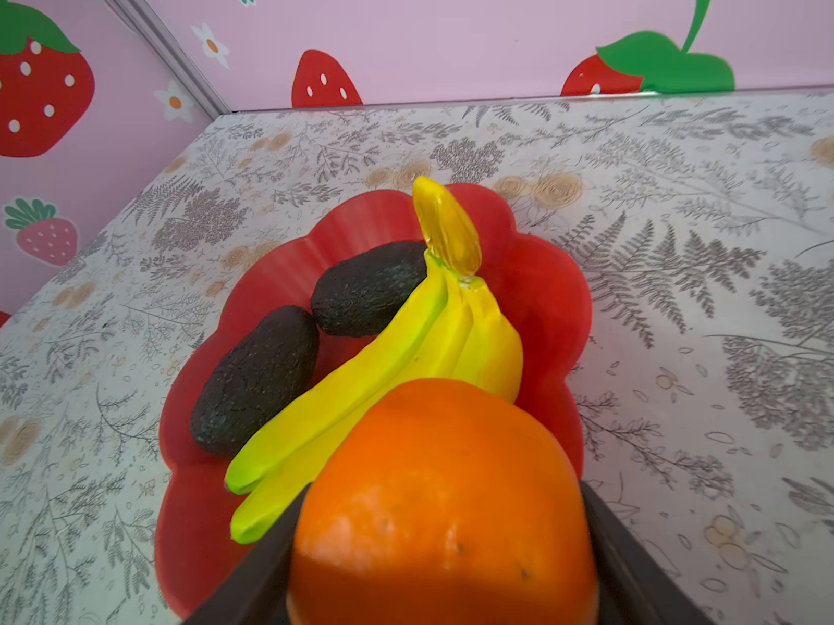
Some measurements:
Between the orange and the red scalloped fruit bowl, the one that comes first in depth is the orange.
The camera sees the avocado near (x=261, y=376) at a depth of 8 inches.
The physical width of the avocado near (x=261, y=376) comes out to 2 inches.
